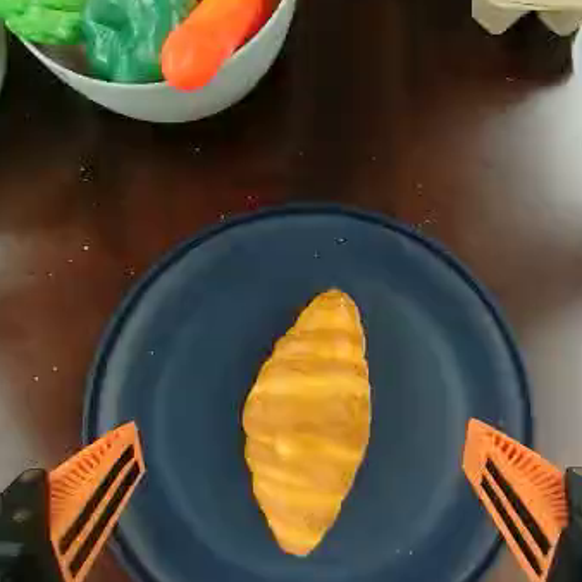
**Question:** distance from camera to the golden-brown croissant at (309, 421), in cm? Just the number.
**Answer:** 20.4

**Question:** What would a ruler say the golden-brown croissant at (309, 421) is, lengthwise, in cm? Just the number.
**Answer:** 12.9

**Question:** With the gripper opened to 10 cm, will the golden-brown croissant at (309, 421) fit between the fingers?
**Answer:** yes

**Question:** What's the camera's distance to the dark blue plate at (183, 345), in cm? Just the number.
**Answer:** 24.7

